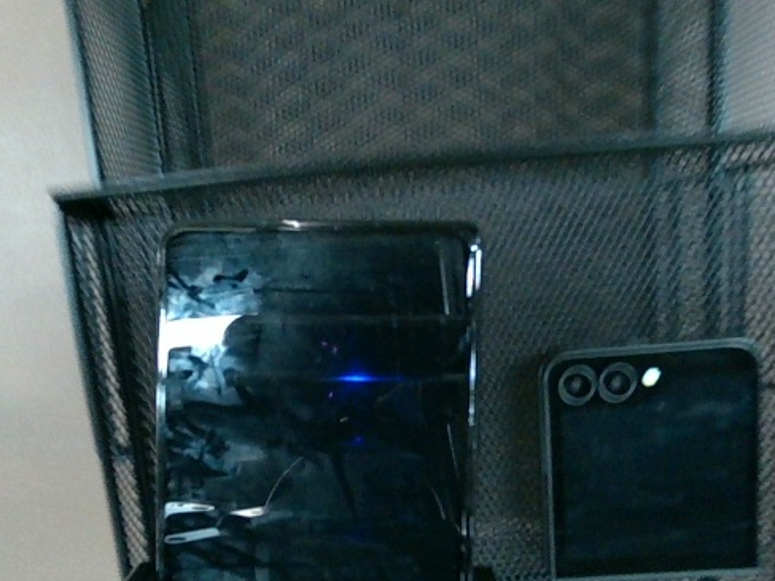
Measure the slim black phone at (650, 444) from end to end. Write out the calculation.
True span ~ 8.1 cm
Opposite edges: (647, 346), (656, 575)
Span in the image = sqrt((656 - 647)**2 + (575 - 346)**2) = 229 px
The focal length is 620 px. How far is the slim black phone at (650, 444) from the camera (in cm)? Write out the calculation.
Depth = focal length * true span / span in the image = 620 * 8.1 / 229 = 21.9 cm
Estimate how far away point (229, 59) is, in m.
0.317
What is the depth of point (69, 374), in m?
0.355
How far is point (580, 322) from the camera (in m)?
0.228
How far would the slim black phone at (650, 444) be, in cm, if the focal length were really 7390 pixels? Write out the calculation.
Depth = focal length * true span / span in the image = 7390 * 8.1 / 229 = 261.4 cm
